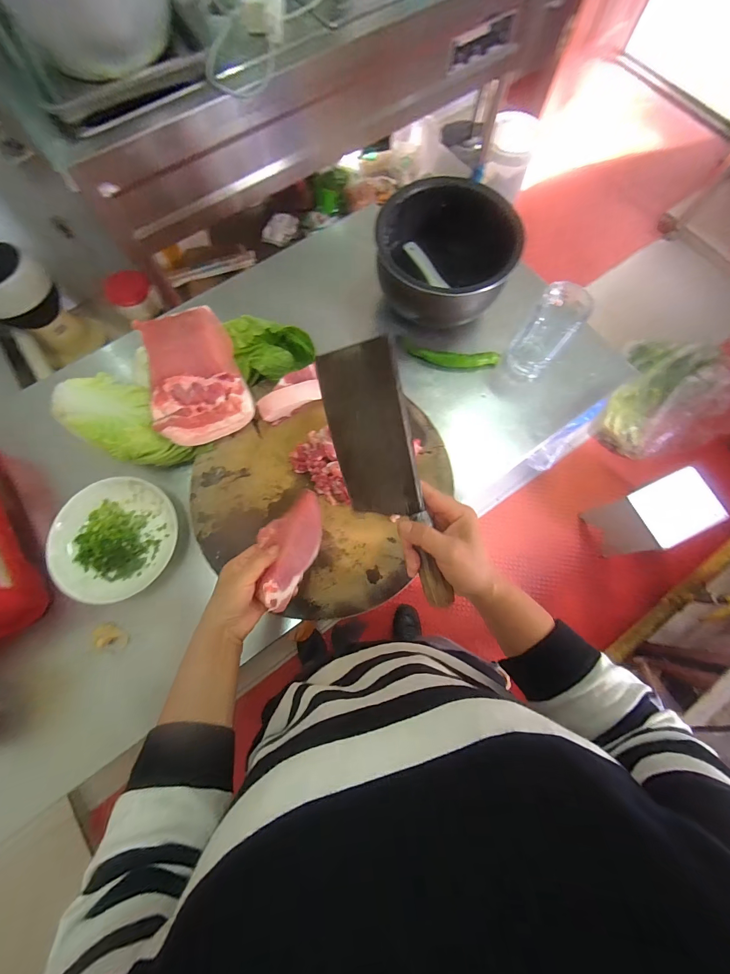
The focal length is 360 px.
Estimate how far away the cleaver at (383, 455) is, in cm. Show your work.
Opposite edges: (369, 339), (436, 607)
Real size ≈ 28.2 cm
Size in the image = √((436 − 369)² + (607 − 339)²) = 276 px
Depth = focal length × real size / size in the image = 360 × 28.2 / 276 = 36.8 cm
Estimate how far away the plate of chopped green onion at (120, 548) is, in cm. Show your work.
Opposite edges: (46, 540), (178, 540)
Real size ≈ 19.8 cm
Size in the image = 178 − 46 = 132 px
Depth = focal length × real size / size in the image = 360 × 19.8 / 132 = 54.0 cm
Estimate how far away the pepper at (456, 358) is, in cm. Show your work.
Opposite edges: (402, 347), (500, 359)
Real size ≈ 17.2 cm
Size in the image = √((500 − 402)² + (359 − 347)²) = 99 px
Depth = focal length × real size / size in the image = 360 × 17.2 / 99 = 62.5 cm
